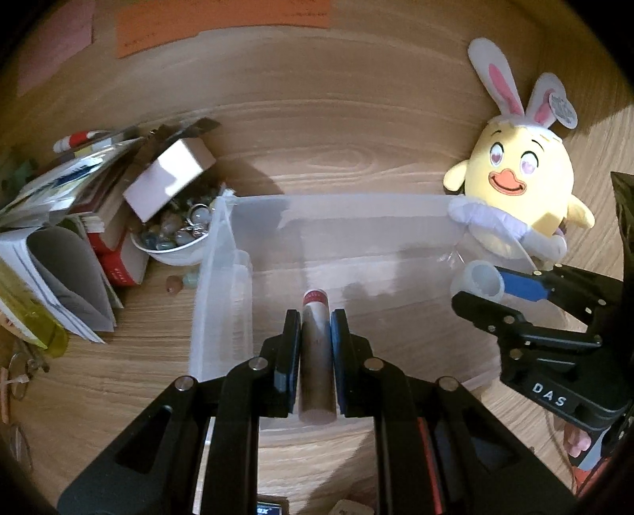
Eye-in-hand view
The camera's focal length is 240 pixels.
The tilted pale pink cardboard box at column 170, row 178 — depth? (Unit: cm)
16.0
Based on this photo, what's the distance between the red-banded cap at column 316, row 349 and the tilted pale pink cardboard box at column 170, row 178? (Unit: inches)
6.4
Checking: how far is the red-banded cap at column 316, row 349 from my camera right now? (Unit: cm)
10.2
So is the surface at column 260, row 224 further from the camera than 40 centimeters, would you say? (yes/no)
No
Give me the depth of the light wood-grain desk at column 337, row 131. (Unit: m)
0.237
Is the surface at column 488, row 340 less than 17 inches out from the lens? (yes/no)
Yes
